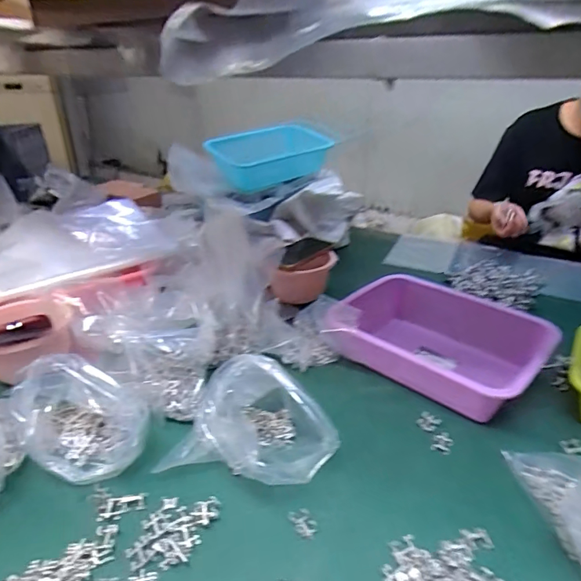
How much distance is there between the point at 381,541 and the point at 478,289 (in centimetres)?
56.4

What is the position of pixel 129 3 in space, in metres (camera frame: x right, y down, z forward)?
(-0.143, -0.254, 0.394)

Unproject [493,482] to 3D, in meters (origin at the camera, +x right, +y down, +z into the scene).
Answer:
(0.235, 0.222, 0.512)

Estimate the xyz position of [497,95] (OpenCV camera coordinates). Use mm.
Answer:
(696, -653, 1476)

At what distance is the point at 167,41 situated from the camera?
15.63 inches

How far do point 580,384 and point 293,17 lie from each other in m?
0.54

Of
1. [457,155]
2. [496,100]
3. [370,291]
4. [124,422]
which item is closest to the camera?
[124,422]

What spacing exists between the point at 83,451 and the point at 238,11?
50.2 cm

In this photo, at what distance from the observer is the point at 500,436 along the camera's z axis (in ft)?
1.86

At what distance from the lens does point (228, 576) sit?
428 millimetres

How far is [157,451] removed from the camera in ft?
1.78

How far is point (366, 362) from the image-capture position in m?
0.68

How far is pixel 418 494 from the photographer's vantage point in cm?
50.2

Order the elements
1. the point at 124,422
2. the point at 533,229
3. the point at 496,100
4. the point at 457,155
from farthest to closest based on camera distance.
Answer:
1. the point at 457,155
2. the point at 496,100
3. the point at 533,229
4. the point at 124,422

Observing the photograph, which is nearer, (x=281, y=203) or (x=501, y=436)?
(x=501, y=436)

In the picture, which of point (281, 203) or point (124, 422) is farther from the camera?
point (281, 203)

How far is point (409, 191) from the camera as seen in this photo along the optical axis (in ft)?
6.67

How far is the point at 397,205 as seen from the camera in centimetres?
210.0

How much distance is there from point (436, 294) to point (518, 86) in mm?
1076

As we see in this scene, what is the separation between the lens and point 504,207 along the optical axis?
3.184 ft

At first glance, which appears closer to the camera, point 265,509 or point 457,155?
point 265,509

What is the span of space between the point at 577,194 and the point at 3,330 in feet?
3.81

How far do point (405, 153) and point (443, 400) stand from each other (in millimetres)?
1423
